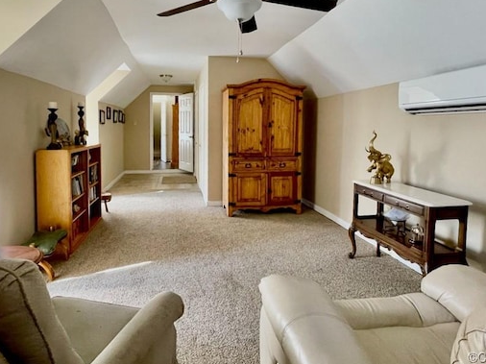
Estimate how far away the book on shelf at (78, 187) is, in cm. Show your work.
Edge pixels: (75, 177), (78, 196)
True size ≈ 21.7 cm
Size in pixels = √((78 − 75)² + (196 − 177)²) = 19 px
Focal length ≈ 300 px
Depth = focal length × true size ÷ size in pixels = 300 × 21.7 ÷ 19 = 342.6 cm
